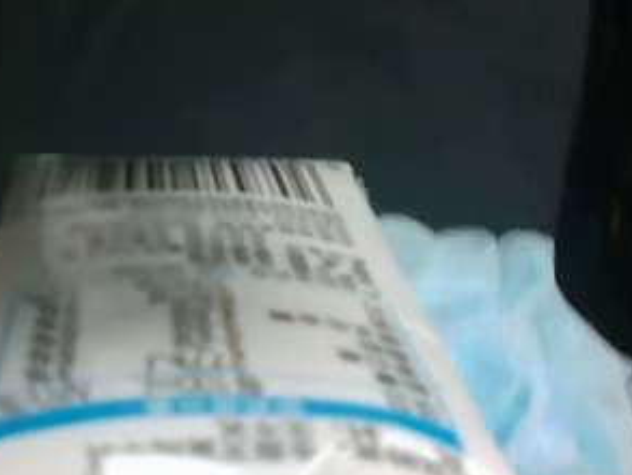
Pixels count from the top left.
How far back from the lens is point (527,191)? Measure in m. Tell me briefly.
The camera is 0.498 m from point (527,191).
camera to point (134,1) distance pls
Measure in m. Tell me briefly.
Close to 0.477 m.
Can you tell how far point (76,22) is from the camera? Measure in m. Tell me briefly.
Maybe 0.466 m.
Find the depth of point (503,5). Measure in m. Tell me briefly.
Close to 0.527 m.
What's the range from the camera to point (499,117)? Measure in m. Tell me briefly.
Close to 0.506 m.
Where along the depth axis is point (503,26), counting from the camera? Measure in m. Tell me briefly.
The camera is 0.523 m from point (503,26).
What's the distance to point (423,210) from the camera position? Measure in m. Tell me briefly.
Somewhere near 0.481 m.
